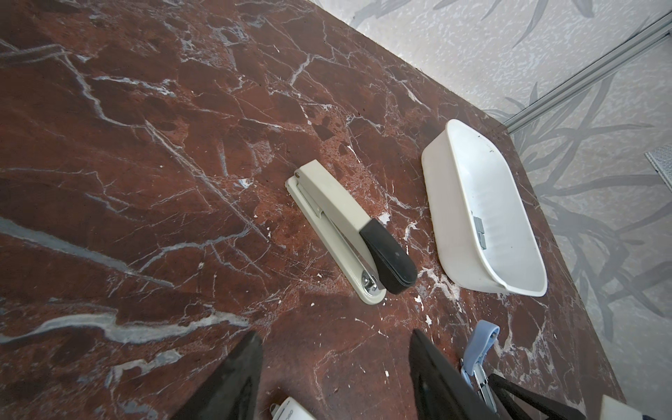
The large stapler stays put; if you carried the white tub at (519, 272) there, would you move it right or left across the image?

left

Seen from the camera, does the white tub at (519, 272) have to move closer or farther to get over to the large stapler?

closer

